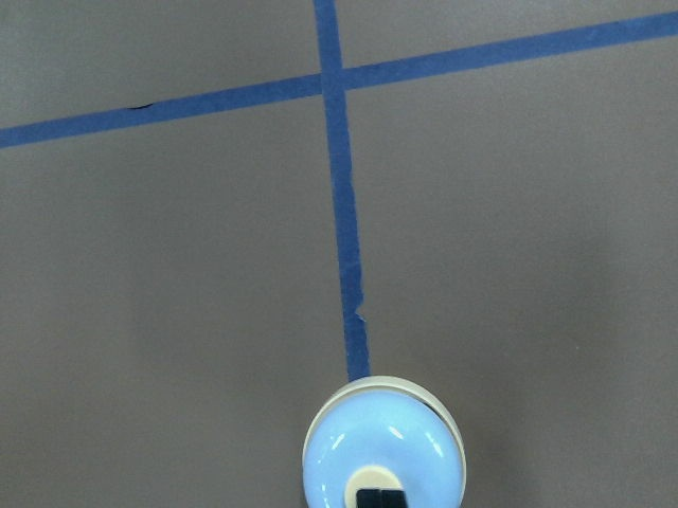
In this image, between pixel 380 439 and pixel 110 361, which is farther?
pixel 110 361

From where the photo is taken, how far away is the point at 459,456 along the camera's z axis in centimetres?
18.4

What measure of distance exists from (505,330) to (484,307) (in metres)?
0.01

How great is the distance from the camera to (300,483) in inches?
8.39

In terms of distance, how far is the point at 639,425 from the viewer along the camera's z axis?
0.19 metres

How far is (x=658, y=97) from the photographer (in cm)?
19.7

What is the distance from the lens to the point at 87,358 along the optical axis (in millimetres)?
237

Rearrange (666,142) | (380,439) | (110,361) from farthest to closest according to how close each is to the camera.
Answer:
(110,361) > (666,142) > (380,439)

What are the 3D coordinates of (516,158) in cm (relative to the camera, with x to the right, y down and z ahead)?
(7.5, -4.0, 20.6)

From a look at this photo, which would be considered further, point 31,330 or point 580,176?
point 31,330

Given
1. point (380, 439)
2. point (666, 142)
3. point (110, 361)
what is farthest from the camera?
point (110, 361)

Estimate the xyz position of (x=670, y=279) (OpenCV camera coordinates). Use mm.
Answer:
(130, 11, 192)

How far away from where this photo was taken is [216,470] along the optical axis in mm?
221

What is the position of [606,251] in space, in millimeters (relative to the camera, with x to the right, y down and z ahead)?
(108, 0, 197)

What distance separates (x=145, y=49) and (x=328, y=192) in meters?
0.12

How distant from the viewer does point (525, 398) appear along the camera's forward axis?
199 millimetres

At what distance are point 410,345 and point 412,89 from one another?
0.11m

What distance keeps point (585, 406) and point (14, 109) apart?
30.7 centimetres

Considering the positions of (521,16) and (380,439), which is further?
(521,16)

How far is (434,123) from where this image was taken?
0.699 feet

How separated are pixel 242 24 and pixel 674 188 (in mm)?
202

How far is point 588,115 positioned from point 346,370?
0.15m

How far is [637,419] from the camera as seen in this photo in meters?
0.19
